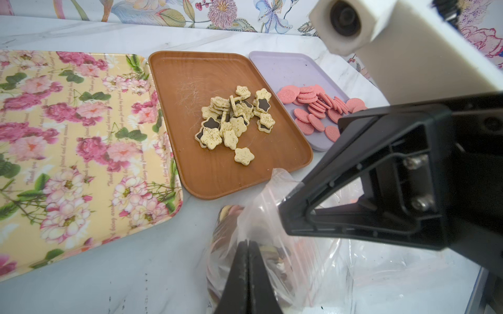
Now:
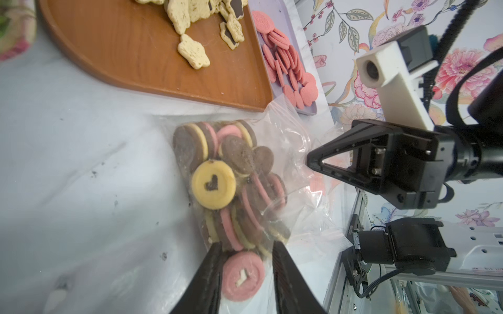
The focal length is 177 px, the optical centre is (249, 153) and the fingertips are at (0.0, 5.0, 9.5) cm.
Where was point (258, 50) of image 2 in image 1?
[289, 119]
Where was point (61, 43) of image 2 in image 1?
[190, 192]
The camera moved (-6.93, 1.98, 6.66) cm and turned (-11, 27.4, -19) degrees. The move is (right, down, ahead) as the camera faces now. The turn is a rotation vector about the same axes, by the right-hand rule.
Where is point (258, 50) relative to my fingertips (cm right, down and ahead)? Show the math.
Match in image 1: (289, 119)
Lens distortion: small
With the camera's turn undone = (289, 119) rotated by (11, -27.4, 19) degrees = (219, 84)
Shift in x = 219 - 258 = -39 px
Pixels from centre = 219 - 249 = -30 px
Depth = (focal length * move right - pixels from centre * move ahead) / shift = (177 * (-6.93) - (-30) * 6.66) / (-39) = (-1226.61 - (-199.8)) / (-39) = -1026.81 / (-39) = 26.3 cm
Right of the camera: about 1.3 cm
Down from the camera: about -14.2 cm
Offset = (right, down, depth) - fingertips = (1.3, -14.2, 26.3) - (0.0, 5.0, 9.5) = (1.3, -19.2, 16.8) cm
Is that point where the fingertips would close? no
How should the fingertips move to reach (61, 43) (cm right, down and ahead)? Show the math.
Match in image 1: (190, 192)
Lens distortion: small, but non-square pixels can throw off triangulation
Estimated depth: about 9.0 cm
Right of the camera: about -9.6 cm
Down from the camera: about -5.2 cm
Offset = (right, down, depth) - fingertips = (-9.6, -5.2, 9.0) - (0.0, 5.0, 9.5) = (-9.6, -10.2, -0.5) cm
Is that point where the fingertips would close? no
